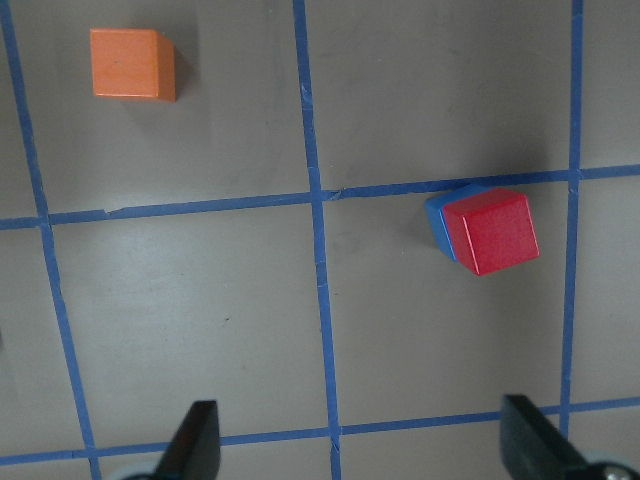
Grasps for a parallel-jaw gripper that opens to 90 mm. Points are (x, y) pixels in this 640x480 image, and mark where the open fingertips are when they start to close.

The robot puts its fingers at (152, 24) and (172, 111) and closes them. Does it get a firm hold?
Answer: Yes

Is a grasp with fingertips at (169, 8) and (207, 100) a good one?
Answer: No

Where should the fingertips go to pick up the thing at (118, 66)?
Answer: [[101, 101], [177, 35]]

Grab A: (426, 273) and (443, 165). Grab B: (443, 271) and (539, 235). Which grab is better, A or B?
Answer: B

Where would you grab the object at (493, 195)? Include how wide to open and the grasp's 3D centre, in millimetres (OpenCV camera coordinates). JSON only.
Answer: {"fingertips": [[473, 276], [492, 176]], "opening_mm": 80, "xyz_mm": [126, -10, 365]}

